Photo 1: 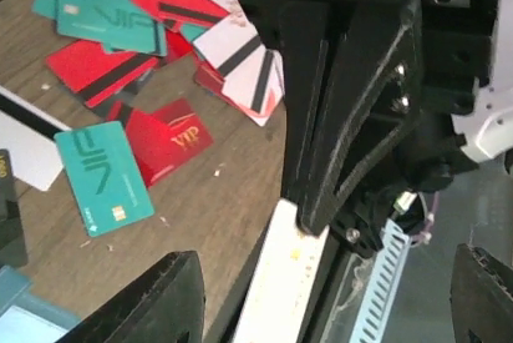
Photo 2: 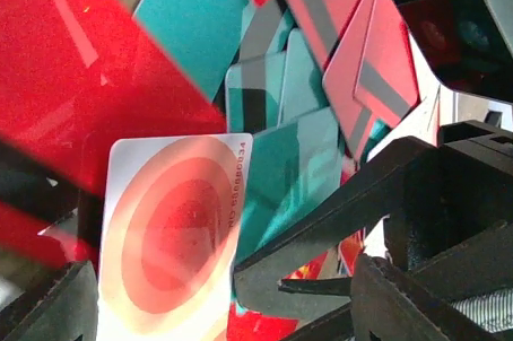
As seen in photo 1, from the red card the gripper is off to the right.
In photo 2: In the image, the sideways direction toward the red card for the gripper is left.
